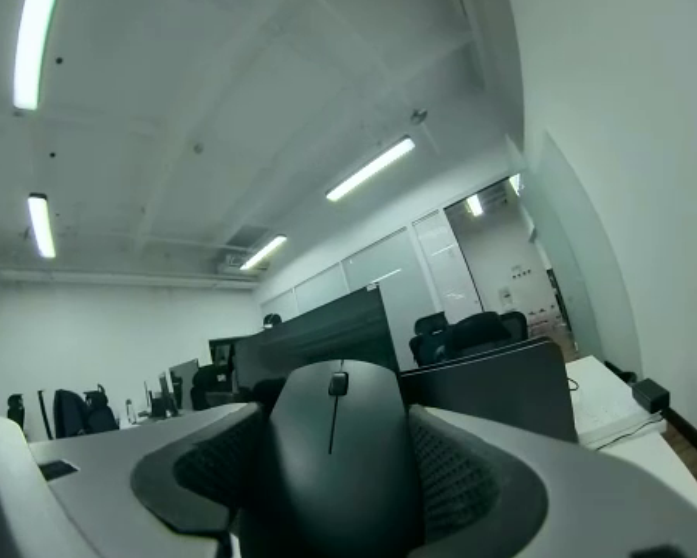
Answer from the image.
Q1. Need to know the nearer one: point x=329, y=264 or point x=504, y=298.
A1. I'd say point x=504, y=298.

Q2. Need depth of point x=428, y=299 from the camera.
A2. 3.5 meters, roughly.

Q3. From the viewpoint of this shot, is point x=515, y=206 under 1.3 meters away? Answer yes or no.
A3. No.

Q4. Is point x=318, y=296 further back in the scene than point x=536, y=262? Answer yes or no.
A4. Yes.

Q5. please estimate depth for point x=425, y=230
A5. It's roughly 3.6 meters from the lens.

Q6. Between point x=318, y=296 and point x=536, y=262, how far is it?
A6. Approximately 3.9 meters.

